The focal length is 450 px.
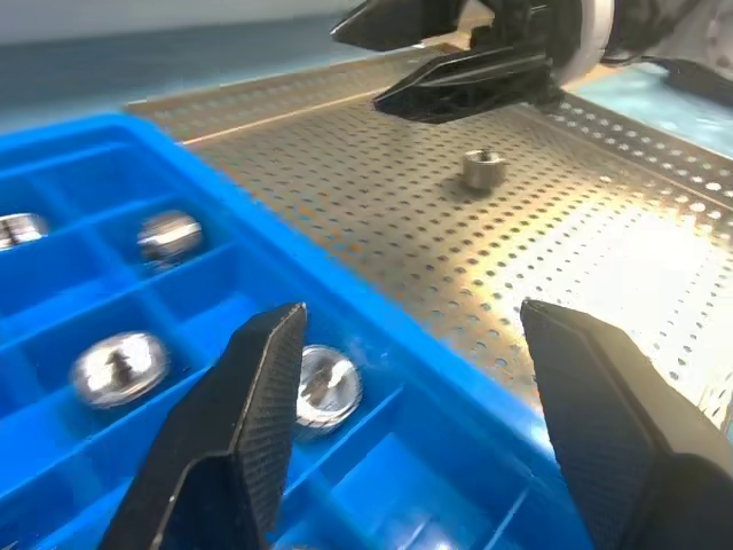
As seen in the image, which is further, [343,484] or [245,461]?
[343,484]

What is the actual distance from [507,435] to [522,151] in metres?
0.346

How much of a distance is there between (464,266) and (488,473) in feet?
0.517

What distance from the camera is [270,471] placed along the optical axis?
7.4cm

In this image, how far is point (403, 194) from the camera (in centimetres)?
34.9

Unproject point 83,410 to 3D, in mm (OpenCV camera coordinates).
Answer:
(-111, 52, 171)

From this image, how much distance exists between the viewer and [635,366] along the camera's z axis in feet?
0.238

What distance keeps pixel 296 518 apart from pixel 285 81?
1.210 feet

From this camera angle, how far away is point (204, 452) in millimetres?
61

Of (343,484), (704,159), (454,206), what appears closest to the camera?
(343,484)

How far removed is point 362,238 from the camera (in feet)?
0.992

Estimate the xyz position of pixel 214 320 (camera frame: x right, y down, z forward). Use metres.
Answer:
(-0.077, 0.021, 0.223)

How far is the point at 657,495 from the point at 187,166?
0.780ft

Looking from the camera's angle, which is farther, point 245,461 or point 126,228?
point 126,228

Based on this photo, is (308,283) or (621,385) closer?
(621,385)

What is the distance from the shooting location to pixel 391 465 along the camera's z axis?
0.179m

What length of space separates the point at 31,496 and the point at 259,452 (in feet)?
0.379

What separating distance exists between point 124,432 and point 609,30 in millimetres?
244

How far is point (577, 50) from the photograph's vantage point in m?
0.185

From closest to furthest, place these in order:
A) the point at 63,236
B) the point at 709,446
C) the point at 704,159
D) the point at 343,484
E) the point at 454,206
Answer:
the point at 709,446 → the point at 343,484 → the point at 63,236 → the point at 454,206 → the point at 704,159

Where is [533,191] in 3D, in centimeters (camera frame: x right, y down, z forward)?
(13.8, -7.3, 37.8)

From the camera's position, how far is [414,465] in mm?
180

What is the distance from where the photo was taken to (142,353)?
0.593 ft
